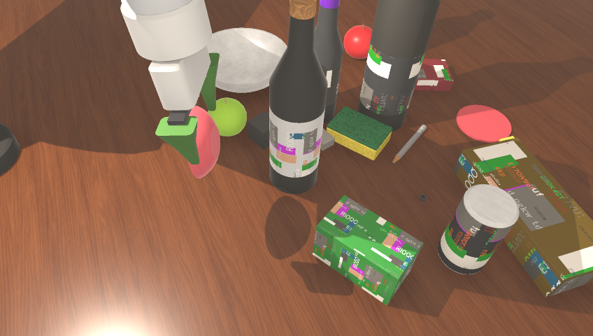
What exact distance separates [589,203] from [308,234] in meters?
0.452

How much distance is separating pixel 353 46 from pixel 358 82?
7.6 cm

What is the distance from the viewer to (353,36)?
2.920 ft

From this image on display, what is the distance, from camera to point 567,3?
1.131 meters

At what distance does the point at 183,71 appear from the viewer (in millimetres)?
403

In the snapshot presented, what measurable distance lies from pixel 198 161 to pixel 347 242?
0.209 m

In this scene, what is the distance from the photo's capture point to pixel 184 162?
723mm

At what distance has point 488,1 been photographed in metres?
1.121

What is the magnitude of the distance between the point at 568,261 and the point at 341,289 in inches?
11.58

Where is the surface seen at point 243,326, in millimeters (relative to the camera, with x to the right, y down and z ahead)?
(-66, 196, 549)

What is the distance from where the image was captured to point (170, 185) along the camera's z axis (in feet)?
2.266

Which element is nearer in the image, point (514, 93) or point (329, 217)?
point (329, 217)

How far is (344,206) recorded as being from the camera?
0.587 metres

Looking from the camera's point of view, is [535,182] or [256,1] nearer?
[535,182]

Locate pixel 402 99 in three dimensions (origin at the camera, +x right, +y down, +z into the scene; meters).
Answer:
(0.176, -0.114, 0.736)

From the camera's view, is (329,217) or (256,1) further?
(256,1)

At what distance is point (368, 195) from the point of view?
2.275 feet
